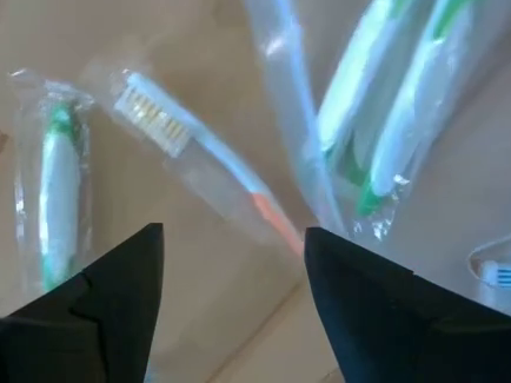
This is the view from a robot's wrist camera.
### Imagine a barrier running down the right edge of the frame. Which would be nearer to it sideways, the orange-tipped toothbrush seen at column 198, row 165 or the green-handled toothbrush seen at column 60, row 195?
the orange-tipped toothbrush

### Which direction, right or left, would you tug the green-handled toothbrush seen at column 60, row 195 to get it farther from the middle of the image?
left

